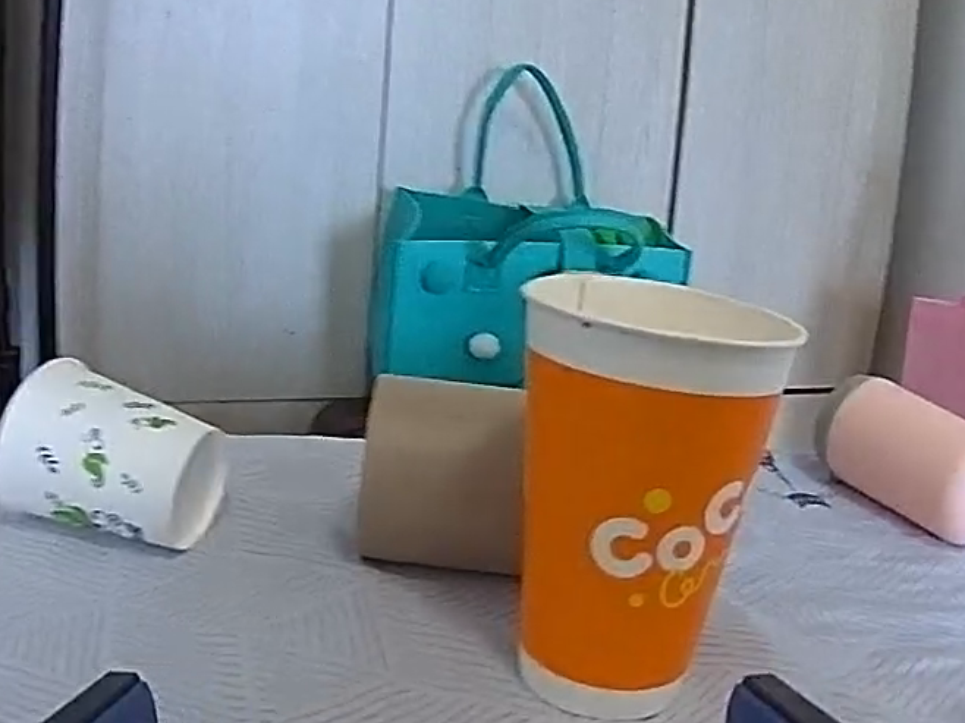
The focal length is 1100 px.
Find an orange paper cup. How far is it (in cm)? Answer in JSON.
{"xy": [628, 506], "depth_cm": 32.6}
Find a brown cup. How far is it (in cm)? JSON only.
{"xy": [436, 486], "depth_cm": 41.9}
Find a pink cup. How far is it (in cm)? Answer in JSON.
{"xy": [924, 480], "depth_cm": 51.7}
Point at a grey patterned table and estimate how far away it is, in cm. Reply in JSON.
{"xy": [296, 704], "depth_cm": 34.9}
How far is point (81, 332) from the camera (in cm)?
110.5
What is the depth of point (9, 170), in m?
1.139
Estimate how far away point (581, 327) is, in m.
0.316
